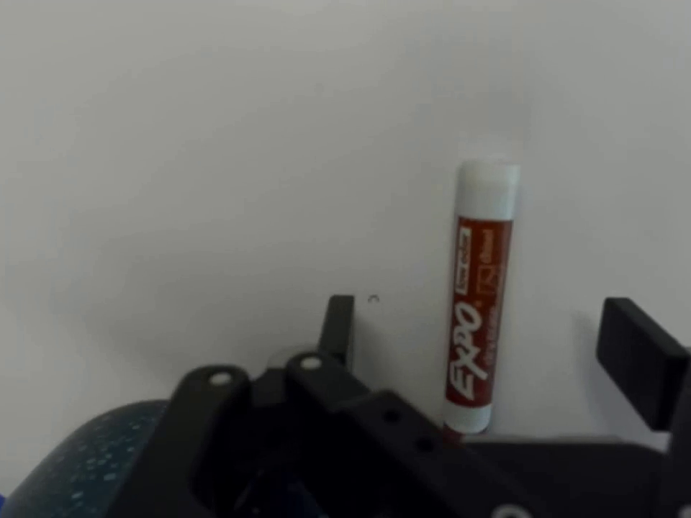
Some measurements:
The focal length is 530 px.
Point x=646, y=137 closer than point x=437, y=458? no
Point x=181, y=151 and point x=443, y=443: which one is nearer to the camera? Point x=443, y=443 is closer.
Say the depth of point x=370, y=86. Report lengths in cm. Maybe 16.6 centimetres.
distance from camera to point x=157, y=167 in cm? 17.2 centimetres.
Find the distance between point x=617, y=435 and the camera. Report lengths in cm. 19.7 centimetres.
